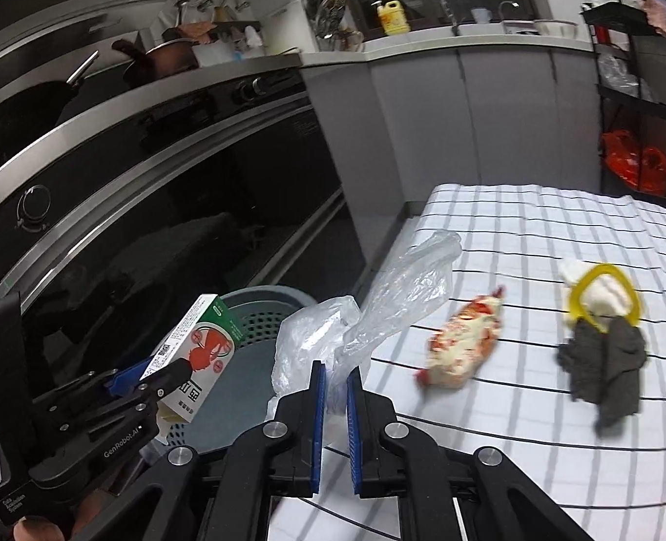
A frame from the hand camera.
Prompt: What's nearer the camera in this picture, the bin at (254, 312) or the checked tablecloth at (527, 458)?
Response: checked tablecloth

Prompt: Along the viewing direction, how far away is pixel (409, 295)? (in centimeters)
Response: 13.2

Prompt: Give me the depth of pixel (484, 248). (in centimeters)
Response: 35.6

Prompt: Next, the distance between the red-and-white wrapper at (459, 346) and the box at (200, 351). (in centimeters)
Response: 21.1

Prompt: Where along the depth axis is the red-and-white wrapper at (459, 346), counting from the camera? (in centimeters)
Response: 22.4

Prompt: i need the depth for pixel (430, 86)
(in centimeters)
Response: 96.1

